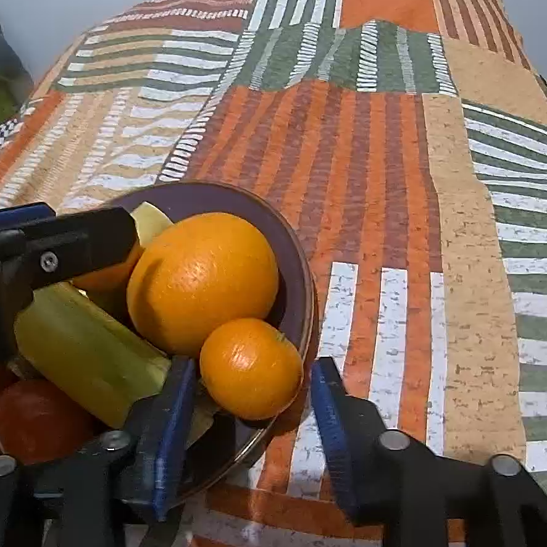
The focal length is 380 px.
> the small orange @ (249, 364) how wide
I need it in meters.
0.034
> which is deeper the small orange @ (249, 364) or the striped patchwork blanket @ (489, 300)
striped patchwork blanket
